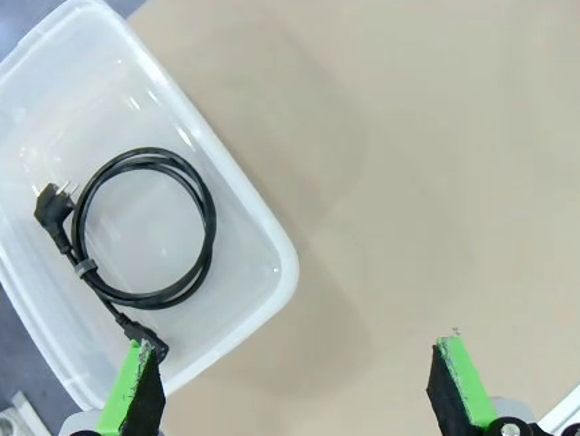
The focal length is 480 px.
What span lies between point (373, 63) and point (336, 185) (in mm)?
127

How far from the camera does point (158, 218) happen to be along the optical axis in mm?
449

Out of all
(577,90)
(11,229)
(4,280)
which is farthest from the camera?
(577,90)

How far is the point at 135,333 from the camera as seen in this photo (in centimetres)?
41.8

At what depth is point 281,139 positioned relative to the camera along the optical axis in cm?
45.6

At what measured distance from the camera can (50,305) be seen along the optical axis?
0.372 m

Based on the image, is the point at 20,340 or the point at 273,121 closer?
the point at 273,121

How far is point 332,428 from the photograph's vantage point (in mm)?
420

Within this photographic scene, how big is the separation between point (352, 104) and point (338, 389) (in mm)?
267

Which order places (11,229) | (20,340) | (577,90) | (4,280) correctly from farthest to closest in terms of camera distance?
(20,340)
(577,90)
(11,229)
(4,280)

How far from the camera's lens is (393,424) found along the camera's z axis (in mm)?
413

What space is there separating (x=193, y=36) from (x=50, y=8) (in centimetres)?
148.6

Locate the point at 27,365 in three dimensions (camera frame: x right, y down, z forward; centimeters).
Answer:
(-88.7, 49.4, 141.6)

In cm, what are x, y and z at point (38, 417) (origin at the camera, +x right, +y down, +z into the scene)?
(-83.8, 65.8, 136.0)

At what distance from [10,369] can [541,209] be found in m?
1.660

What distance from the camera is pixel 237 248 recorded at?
0.441 m

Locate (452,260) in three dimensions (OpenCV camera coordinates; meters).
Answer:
(0.148, 0.038, 0.423)

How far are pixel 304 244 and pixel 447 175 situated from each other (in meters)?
0.147

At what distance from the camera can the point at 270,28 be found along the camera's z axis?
47.1cm

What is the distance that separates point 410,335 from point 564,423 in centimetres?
31.1

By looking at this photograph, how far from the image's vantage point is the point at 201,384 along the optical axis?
44.1 centimetres

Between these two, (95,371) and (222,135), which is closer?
(95,371)
